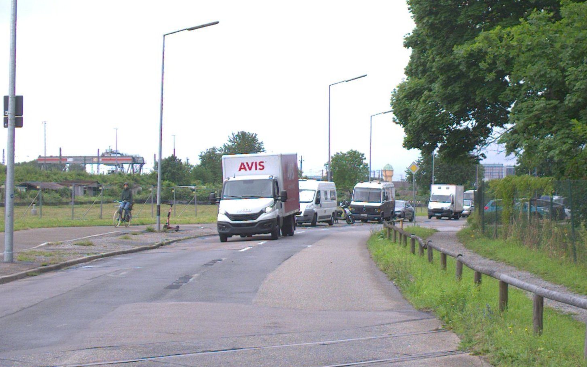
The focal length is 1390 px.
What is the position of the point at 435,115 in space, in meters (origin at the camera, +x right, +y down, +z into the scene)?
(4.96, -2.34, 48.34)

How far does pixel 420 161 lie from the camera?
60031 mm

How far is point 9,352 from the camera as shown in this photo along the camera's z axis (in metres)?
13.4

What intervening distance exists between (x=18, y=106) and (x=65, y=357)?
16.8m

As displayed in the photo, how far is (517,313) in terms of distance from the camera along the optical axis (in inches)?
605

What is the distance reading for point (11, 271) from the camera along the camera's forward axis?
83.1 feet

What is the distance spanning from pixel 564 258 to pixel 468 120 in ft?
72.7

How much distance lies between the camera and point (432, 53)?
46153 mm

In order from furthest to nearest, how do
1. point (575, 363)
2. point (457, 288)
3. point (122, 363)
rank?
1. point (457, 288)
2. point (122, 363)
3. point (575, 363)

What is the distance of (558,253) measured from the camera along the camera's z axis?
2808cm

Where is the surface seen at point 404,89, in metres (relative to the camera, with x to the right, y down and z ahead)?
(4.06, -3.39, 50.77)

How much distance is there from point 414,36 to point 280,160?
6.54 metres

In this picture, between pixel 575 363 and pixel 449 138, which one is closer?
pixel 575 363

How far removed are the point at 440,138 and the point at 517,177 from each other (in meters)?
15.4

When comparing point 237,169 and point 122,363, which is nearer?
point 122,363

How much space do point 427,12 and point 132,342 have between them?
3097cm

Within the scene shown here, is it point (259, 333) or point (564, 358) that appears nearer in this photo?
point (564, 358)

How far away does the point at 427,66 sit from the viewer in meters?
46.3

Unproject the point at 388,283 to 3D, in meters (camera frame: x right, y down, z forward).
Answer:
(1.58, 1.65, 23.11)

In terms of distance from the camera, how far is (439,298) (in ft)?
62.0

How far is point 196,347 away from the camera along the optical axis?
45.7ft

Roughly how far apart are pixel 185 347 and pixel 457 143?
37.6 metres

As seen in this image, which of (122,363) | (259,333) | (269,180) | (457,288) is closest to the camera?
(122,363)
